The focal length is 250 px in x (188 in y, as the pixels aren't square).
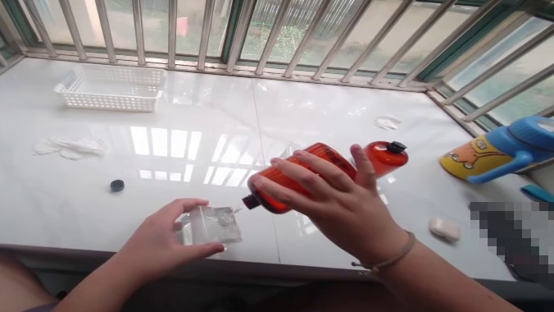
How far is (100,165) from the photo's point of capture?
1.568ft

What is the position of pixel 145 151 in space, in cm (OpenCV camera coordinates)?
(-72.0, -1.6, 129.2)

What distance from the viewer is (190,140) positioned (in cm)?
126.1

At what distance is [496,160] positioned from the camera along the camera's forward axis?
2.279ft

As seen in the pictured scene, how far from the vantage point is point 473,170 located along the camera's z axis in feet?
2.418

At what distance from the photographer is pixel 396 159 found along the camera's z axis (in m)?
0.577

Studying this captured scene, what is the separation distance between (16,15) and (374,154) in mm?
1090

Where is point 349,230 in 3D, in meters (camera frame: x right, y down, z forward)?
(0.069, 0.100, 0.338)

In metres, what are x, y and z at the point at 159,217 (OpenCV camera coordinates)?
(-0.170, 0.118, 0.364)

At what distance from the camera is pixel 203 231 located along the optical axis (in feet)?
1.268

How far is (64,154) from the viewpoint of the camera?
0.453 metres

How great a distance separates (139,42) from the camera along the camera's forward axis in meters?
0.605

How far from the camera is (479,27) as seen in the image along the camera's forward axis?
2.849 feet

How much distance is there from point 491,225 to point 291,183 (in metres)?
0.575
